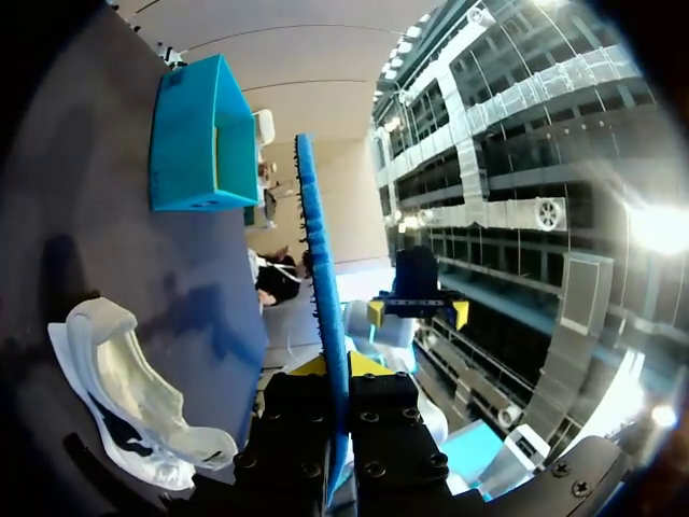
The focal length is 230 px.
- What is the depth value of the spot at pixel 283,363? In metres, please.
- 2.23 m
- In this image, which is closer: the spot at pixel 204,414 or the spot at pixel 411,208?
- The spot at pixel 204,414
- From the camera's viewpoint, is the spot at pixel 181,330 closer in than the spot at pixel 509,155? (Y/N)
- Y
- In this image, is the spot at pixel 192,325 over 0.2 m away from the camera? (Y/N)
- Y
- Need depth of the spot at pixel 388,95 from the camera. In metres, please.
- 5.27 m
